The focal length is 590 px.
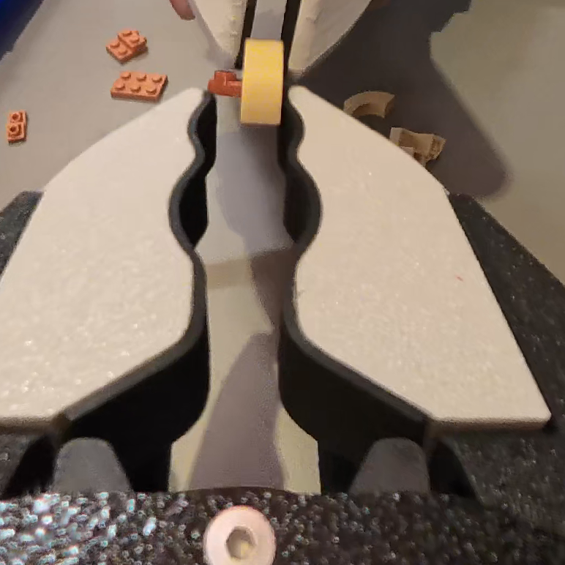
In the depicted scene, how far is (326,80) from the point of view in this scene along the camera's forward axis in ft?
0.878

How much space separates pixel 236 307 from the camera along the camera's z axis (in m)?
0.211

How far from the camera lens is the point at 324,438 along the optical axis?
80 millimetres

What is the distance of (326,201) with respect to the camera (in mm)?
93

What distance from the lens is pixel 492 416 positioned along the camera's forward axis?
0.070 metres

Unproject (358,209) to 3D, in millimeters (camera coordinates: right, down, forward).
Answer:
(11, -12, 92)

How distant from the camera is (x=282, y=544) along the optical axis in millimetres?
56

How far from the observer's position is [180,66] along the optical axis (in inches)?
10.82

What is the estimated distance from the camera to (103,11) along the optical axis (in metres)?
0.300

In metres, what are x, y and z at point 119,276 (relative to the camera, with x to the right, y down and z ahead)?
(-0.022, -0.002, 0.080)

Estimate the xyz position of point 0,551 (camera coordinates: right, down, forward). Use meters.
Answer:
(-0.024, 0.021, 0.054)

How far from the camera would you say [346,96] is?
262 mm
